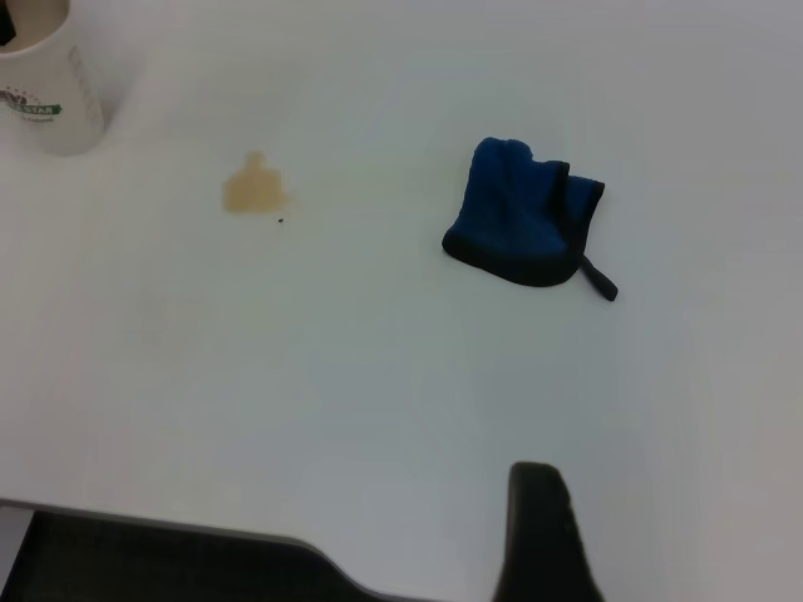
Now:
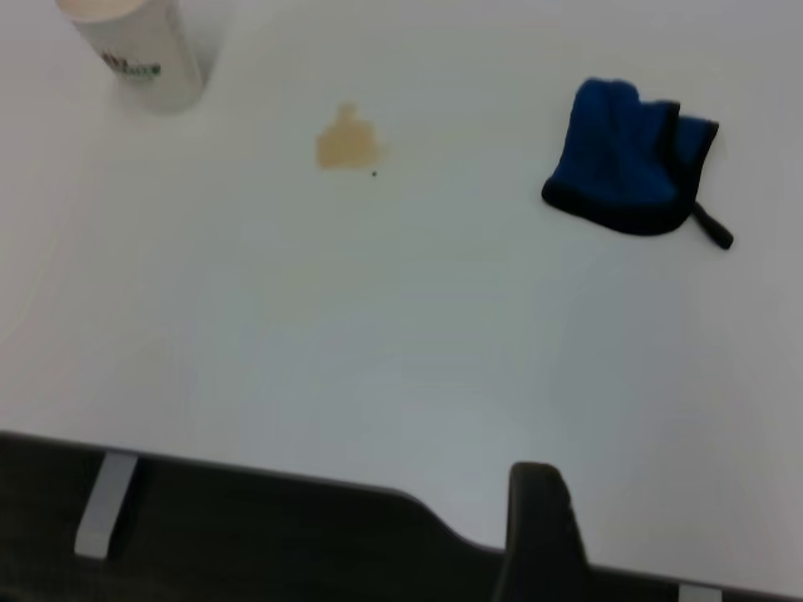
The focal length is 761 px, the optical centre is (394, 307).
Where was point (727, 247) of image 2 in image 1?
[612, 299]
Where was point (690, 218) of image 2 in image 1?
[579, 271]
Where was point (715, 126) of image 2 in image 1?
[601, 187]
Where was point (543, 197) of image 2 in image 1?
[444, 248]
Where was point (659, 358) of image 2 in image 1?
[551, 402]
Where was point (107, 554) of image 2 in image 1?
out of view
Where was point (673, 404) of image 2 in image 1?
[564, 447]
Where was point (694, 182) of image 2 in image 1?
[582, 237]
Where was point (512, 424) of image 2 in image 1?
[412, 468]
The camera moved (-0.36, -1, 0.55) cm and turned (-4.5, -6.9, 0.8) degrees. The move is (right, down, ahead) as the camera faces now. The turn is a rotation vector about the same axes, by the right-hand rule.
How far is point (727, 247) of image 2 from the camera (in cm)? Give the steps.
Same point in image 1: (612, 299)
Lens distortion: small
Corrected for the turn = (612, 299) rotated by (4.5, 6.9, -0.8) degrees = (716, 233)
Disparity in y = 233 - 247 = -14 px
Pixels from centre = 233 - 307 = -74 px
Depth = (focal length * move down - pixels from centre * move ahead) / disparity = (761 * (-1) - (-74) * 0.55) / (-14) = (-761 - (-40.7)) / (-14) = -720.3 / (-14) = 51.4 cm
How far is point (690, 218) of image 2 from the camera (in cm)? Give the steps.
Same point in image 1: (579, 271)
Lens distortion: small
Corrected for the turn = (579, 271) rotated by (4.5, 6.9, -0.8) degrees = (680, 205)
Disparity in y = 205 - 218 = -13 px
Pixels from centre = 205 - 307 = -102 px
Depth = (focal length * move down - pixels from centre * move ahead) / disparity = (761 * (-1) - (-102) * 0.55) / (-13) = (-761 - (-56.1)) / (-13) = -704.9 / (-13) = 54.2 cm
